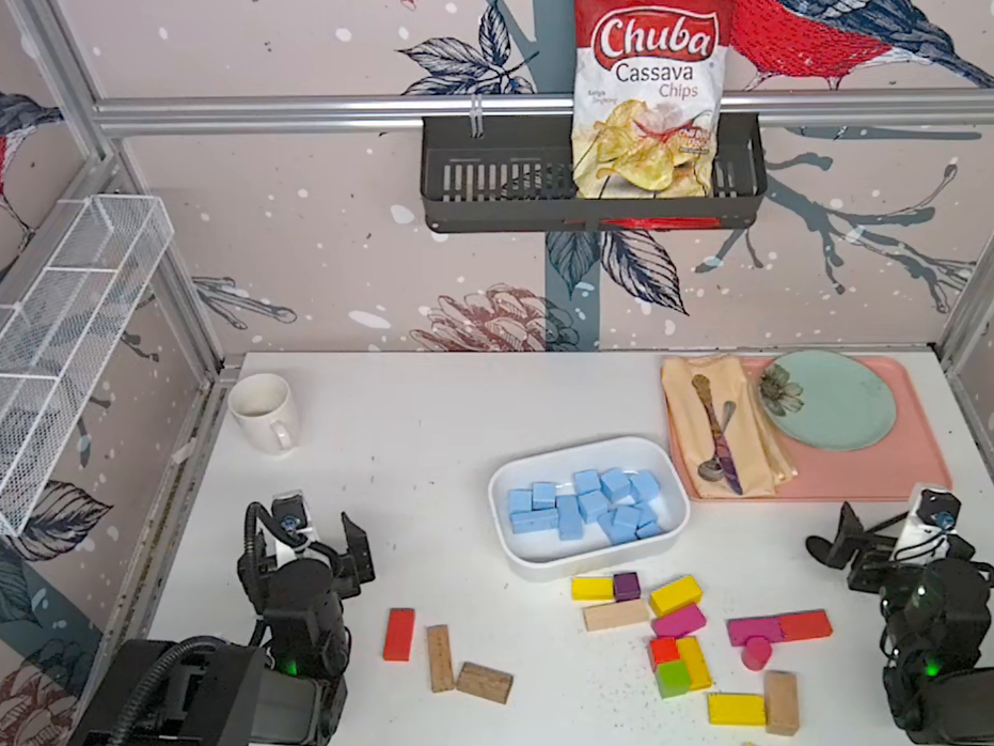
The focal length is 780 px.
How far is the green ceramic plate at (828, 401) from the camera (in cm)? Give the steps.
Endpoints: (759, 401), (896, 401)
Real size ≈ 20.2 cm
Apparent size = 896 − 759 = 137 px
Distance = focal length × real size ÷ apparent size = 780 × 20.2 ÷ 137 = 115.0 cm
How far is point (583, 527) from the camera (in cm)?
102.3
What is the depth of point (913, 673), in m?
0.732
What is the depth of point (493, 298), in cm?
119.8
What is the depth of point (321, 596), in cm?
70.9
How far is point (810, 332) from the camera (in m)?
1.257
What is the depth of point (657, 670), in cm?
88.6
